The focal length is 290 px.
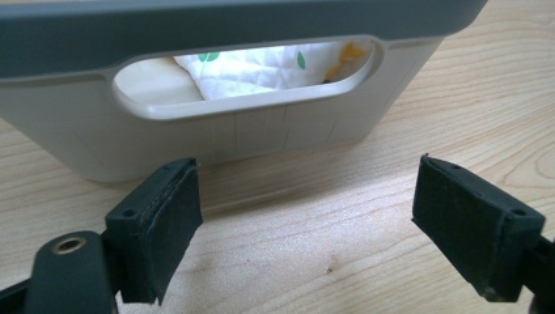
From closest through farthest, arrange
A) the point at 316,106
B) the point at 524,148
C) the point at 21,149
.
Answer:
the point at 316,106
the point at 21,149
the point at 524,148

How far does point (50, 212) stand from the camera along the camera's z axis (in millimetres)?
126

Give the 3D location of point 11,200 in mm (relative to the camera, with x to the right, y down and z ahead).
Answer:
(-119, 20, 126)

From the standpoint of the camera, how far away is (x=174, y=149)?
120 millimetres

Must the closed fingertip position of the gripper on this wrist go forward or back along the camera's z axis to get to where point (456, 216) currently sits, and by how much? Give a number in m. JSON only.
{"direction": "back", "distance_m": 0.036}

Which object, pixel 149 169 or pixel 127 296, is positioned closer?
pixel 127 296

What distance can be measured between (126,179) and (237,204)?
5.4cm

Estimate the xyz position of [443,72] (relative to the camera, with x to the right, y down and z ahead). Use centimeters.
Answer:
(12.0, -6.2, 20.6)

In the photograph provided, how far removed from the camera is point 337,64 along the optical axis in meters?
0.135

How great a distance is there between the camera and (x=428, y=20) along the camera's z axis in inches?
3.45

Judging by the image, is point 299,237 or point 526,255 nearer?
point 526,255

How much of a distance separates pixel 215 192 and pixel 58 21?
3.67 inches

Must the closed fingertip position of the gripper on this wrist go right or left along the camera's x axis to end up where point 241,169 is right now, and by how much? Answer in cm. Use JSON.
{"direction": "left", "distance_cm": 2.8}

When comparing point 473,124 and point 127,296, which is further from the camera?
point 473,124

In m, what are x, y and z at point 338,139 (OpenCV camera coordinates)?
(0.034, -0.010, 0.159)

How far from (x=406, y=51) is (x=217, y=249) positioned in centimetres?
10.9

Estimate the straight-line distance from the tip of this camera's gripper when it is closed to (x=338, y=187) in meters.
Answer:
0.041

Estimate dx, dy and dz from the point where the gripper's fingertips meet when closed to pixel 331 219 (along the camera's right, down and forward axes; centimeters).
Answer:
(1.7, 2.3, 2.5)

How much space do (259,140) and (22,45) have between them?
8.7 centimetres

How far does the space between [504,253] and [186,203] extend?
0.270 feet

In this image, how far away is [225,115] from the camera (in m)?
0.105

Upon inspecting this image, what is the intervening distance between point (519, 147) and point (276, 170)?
0.155 m

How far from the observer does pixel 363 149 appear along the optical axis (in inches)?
6.38

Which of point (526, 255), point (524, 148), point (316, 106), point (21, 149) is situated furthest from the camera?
point (524, 148)

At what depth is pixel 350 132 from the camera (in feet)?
0.505

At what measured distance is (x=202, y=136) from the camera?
11.5 cm

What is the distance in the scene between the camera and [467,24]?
0.318 feet
